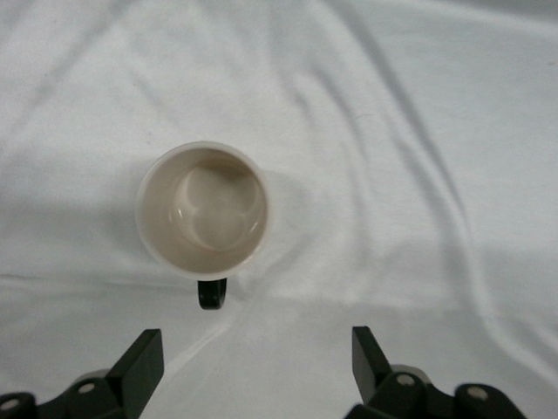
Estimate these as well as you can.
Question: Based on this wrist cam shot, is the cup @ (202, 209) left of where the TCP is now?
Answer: Yes.

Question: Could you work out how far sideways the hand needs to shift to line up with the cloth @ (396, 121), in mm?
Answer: 121 mm right.

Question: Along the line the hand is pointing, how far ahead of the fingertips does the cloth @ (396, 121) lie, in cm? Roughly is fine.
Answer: Roughly 17 cm.

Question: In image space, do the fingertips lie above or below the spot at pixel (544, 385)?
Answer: Above.

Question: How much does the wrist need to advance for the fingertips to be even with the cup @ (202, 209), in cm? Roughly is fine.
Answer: Roughly 16 cm.

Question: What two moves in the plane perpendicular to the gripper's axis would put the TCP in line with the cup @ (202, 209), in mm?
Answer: 60 mm left and 44 mm up.

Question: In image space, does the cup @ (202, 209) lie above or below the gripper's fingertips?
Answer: Above.

